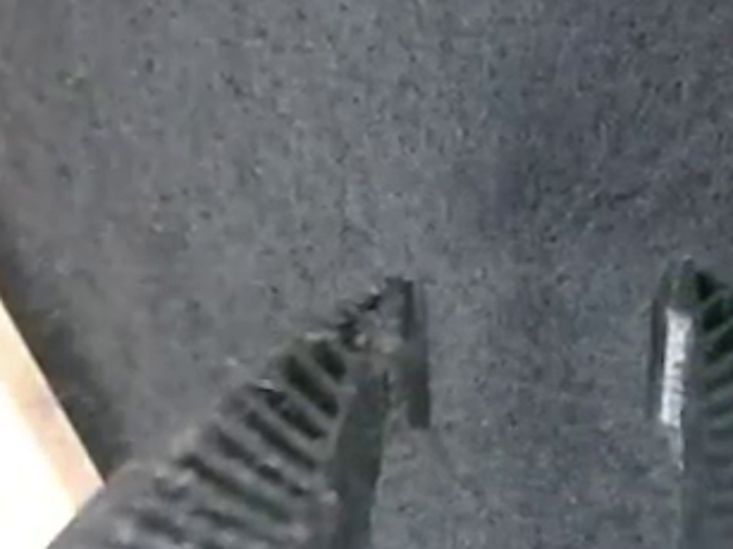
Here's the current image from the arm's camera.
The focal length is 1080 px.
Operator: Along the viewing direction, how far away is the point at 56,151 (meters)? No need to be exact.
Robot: about 0.14 meters
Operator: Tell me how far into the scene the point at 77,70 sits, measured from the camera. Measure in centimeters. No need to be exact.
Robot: about 13 centimeters
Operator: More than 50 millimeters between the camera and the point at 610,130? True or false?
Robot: true
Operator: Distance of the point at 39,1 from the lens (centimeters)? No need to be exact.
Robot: about 13 centimeters
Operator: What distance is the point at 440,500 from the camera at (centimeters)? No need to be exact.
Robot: about 14 centimeters
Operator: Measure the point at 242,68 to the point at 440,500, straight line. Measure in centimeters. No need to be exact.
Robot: about 6 centimeters
